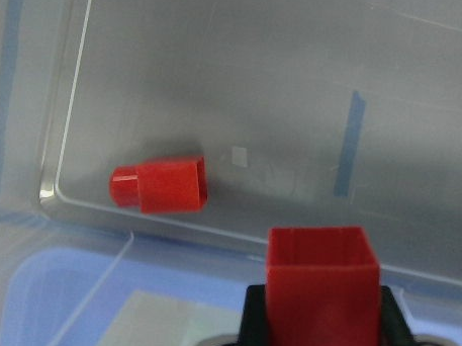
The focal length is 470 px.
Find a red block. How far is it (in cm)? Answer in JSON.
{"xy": [322, 271], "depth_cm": 13.5}
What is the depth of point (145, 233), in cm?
32.2
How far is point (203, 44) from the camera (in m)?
0.312
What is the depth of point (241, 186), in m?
0.322
